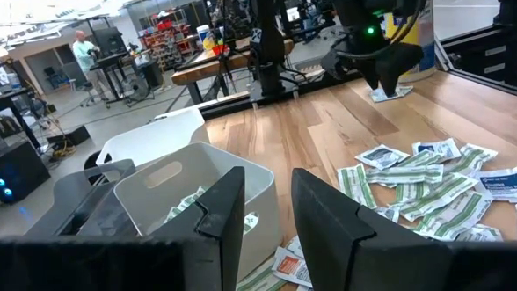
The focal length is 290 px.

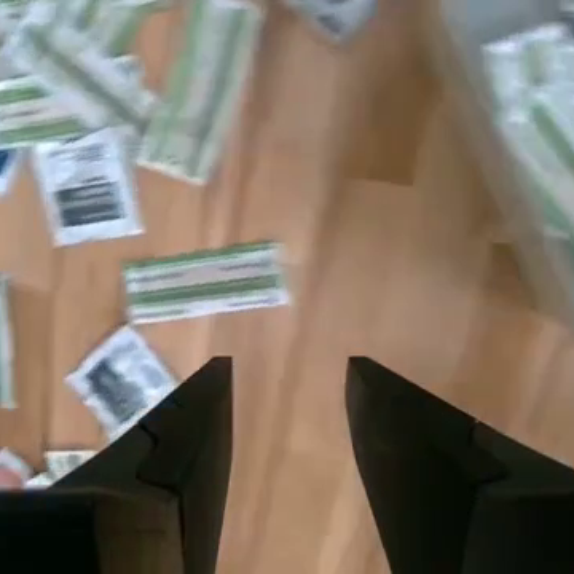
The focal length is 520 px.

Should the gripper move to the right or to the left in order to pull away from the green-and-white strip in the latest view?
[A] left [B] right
[B]
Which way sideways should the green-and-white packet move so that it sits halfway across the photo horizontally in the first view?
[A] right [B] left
[B]
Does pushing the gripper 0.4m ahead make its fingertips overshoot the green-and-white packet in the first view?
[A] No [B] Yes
[B]
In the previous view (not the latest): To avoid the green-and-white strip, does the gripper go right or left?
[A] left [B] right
[A]
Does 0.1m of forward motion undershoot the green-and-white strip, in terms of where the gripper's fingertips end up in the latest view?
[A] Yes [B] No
[A]
